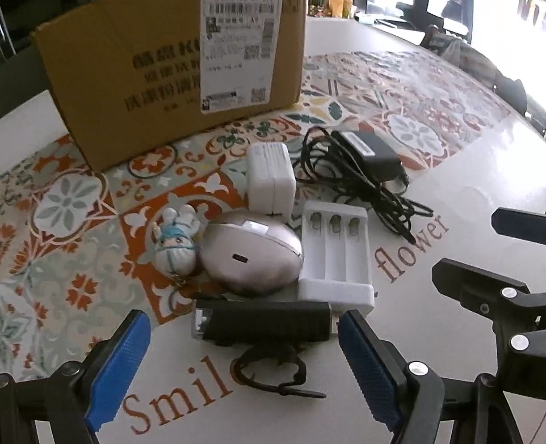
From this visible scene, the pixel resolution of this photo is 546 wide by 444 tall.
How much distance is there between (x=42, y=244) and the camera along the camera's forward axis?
17.4 cm

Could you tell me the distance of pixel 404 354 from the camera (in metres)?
0.145

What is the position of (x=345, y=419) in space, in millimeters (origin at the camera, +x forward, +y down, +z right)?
(122, 109, 44)

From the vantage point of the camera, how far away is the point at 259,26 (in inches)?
7.69

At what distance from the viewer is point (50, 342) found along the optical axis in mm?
128

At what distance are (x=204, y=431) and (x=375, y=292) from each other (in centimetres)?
13.5

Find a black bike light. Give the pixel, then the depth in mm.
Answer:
(263, 323), 128 mm

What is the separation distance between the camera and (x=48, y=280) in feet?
0.510

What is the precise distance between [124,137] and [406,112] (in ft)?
1.111

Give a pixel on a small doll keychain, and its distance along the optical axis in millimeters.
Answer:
[176,245], 152 millimeters

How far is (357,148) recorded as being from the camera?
20.4cm

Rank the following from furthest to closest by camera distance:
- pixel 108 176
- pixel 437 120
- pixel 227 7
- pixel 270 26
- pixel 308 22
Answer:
pixel 308 22, pixel 437 120, pixel 108 176, pixel 270 26, pixel 227 7

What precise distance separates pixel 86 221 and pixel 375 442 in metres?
0.264

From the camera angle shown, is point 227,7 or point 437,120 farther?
point 437,120

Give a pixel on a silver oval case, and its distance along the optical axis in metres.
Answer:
(252, 256), 0.148 metres

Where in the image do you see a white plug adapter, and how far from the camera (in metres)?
(270, 175), 0.162 metres

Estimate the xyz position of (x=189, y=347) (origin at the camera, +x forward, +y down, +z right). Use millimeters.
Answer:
(141, 72, -47)

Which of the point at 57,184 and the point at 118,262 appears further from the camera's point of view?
the point at 57,184

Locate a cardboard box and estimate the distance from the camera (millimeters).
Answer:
(176, 75), 194 millimeters

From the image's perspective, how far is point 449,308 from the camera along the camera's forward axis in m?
0.164

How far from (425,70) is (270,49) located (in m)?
0.440

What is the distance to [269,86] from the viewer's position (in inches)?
10.00

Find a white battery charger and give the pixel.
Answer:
(337, 258)
